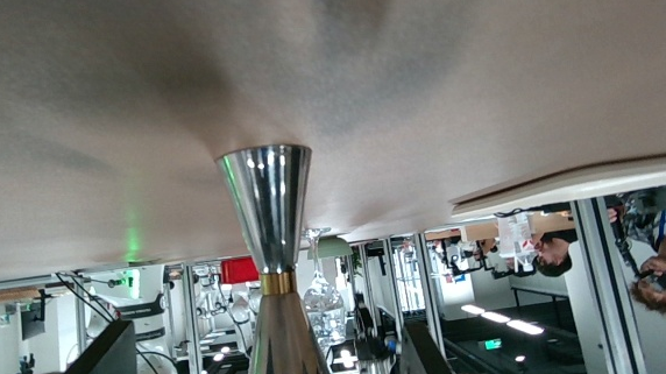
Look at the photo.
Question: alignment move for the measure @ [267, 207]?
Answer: 0.1 centimetres left; 4.9 centimetres up

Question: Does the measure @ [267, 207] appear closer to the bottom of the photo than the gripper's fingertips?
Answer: no

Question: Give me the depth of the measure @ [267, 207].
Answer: 17.7 centimetres

